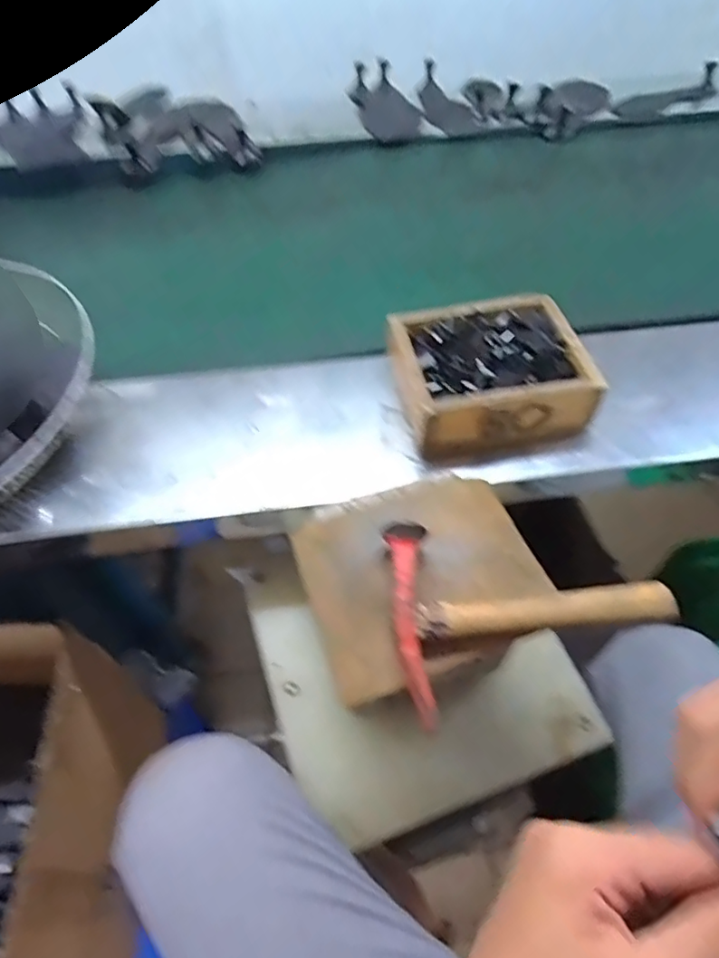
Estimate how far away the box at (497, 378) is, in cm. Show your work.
Edges: (398, 399), (599, 369)
True span ≈ 20.9 cm
Apparent span = √((599 - 398)² + (399 - 369)²) = 203 px
Focal length ≈ 570 px
Distance = focal length × true span / apparent span = 570 × 20.9 / 203 = 58.7 cm
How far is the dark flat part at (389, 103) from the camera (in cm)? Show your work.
Edges: (356, 62), (408, 141)
True span ≈ 18.3 cm
Apparent span = √((408 - 356)² + (141 - 62)²) = 95 px
Distance = focal length × true span / apparent span = 570 × 18.3 / 95 = 109.8 cm
